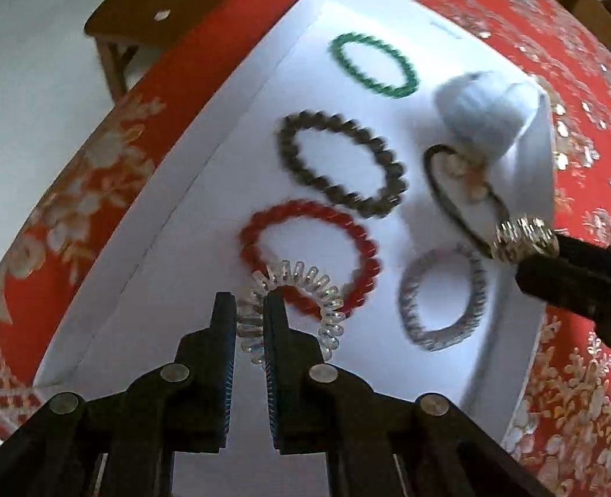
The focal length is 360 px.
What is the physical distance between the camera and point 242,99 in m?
0.189

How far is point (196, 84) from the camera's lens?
0.202m

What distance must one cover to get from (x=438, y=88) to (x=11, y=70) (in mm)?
1517

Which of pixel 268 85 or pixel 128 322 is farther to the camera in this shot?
pixel 268 85

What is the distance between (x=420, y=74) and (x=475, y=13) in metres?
0.181

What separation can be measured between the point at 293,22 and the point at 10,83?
1.381 m

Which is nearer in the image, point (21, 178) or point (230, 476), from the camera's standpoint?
point (230, 476)

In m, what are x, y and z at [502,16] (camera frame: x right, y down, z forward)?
(0.259, -0.271, 0.328)

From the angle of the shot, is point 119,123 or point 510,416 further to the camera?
point 119,123

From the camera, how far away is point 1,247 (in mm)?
769

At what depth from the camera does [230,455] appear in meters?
0.148

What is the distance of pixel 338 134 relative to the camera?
20.5 cm

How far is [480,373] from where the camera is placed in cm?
18.7

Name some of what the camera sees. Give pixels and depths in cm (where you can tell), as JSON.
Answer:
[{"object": "green bead bracelet", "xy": [374, 64]}, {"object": "white tray", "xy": [146, 252], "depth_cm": 16.4}, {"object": "clear coil hair tie", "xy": [298, 307]}, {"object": "white pouch", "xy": [485, 108], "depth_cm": 20.6}, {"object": "red bead bracelet", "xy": [304, 246]}, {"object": "grey coil hair tie", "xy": [444, 295]}]

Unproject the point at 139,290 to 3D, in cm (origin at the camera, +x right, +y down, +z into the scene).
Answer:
(-7.9, 2.2, 15.9)

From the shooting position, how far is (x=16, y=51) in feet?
3.106

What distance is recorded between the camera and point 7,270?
146mm

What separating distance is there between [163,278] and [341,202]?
0.326 feet
